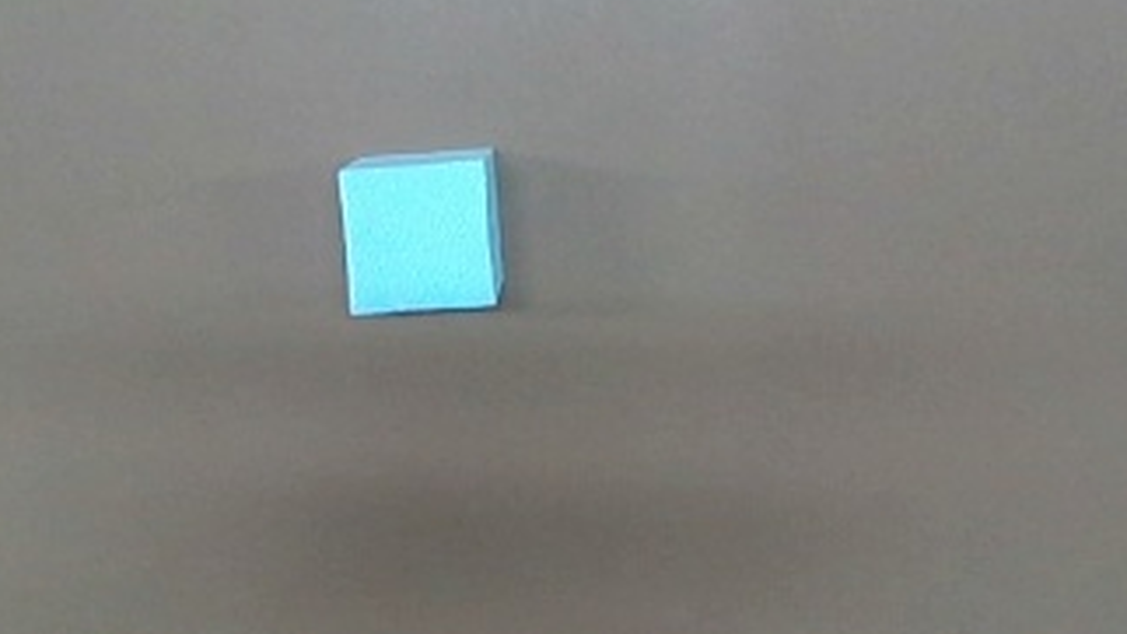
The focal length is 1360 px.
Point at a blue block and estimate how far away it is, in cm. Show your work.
Pixel: (421, 236)
Endpoints: (343, 237), (497, 227)
Size in the image = sqrt((497 - 343)^2 + (237 - 227)^2) = 154 px
Physical size ≈ 6.2 cm
Distance = focal length * physical size / size in the image = 1360 * 6.2 / 154 = 54.8 cm
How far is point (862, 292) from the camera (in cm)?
61.2
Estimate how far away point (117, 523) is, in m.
0.633
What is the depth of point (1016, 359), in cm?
61.7
